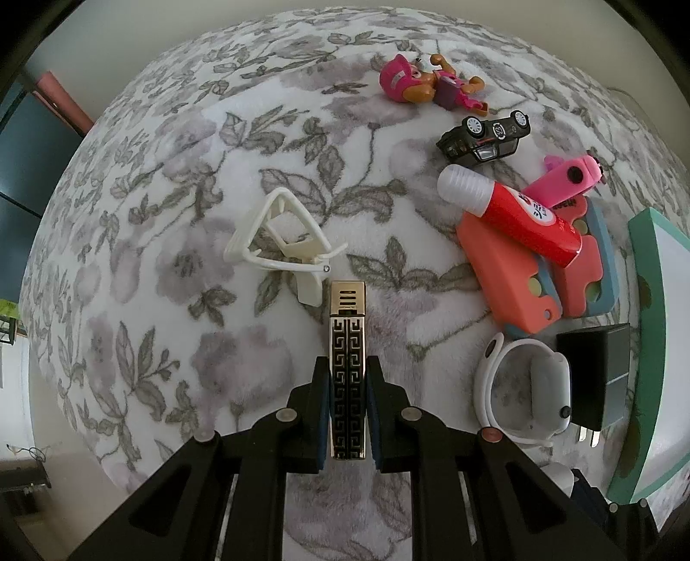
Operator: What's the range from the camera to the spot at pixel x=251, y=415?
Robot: It's 12.4 cm away.
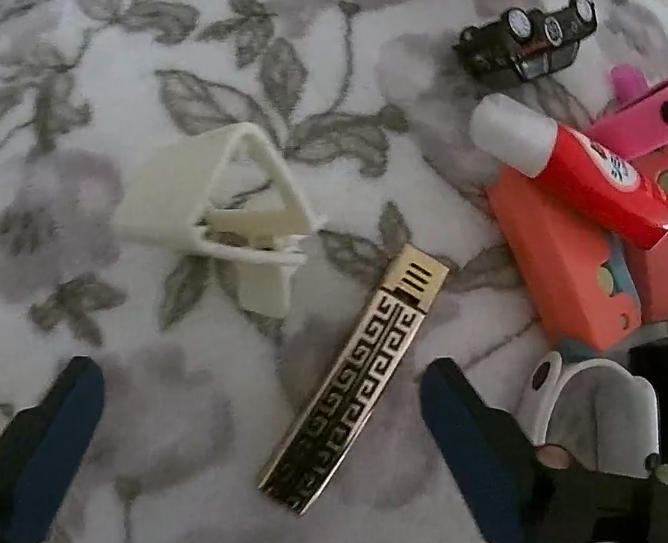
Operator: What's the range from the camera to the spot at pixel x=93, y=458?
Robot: It's 12.1 cm away.
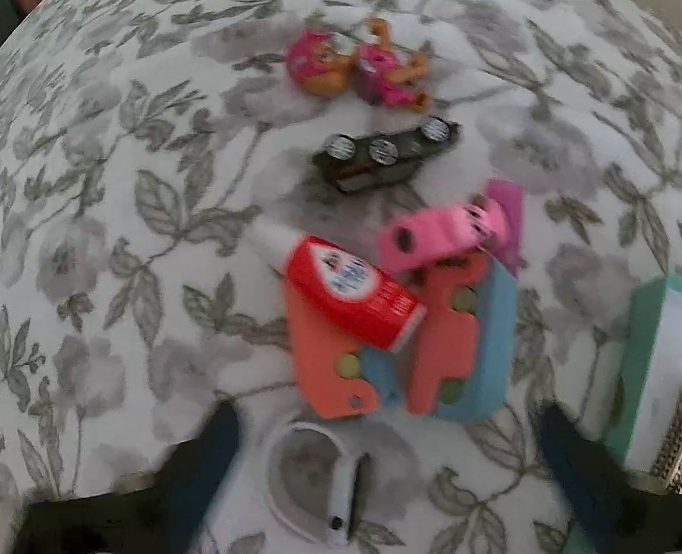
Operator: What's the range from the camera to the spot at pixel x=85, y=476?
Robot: It's 16.5 cm away.
